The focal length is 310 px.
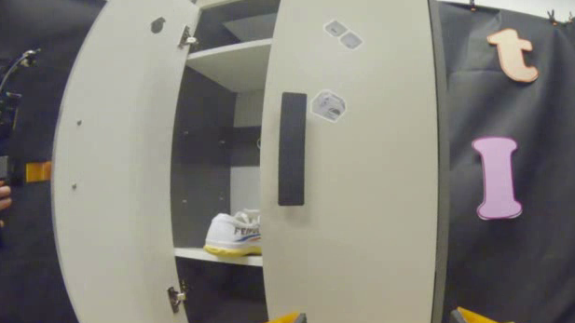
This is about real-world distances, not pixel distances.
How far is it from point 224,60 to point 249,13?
0.182 metres

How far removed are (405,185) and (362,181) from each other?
65 millimetres

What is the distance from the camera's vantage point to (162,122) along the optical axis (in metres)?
0.552

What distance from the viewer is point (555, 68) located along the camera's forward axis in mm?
796

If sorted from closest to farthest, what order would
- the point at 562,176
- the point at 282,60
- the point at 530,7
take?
the point at 282,60 → the point at 562,176 → the point at 530,7

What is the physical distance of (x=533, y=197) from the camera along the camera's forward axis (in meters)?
0.772

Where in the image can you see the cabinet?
[255, 166]

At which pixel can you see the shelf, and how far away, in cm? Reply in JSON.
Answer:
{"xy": [206, 256], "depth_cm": 50.2}

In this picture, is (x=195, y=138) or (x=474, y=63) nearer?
(x=195, y=138)

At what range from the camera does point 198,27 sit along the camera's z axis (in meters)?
0.630

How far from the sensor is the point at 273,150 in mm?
411

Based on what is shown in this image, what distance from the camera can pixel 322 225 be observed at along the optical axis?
0.399 meters

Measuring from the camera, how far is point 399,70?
1.410ft

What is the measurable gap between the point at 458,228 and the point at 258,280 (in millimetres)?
687

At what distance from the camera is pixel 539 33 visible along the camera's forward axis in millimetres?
844

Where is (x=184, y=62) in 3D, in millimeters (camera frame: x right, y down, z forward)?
(-241, -249, 602)

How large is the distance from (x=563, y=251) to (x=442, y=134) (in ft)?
2.871

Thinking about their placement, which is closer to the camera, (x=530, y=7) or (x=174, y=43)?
(x=174, y=43)

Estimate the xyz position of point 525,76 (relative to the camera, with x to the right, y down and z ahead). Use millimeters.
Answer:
(879, -428, 849)
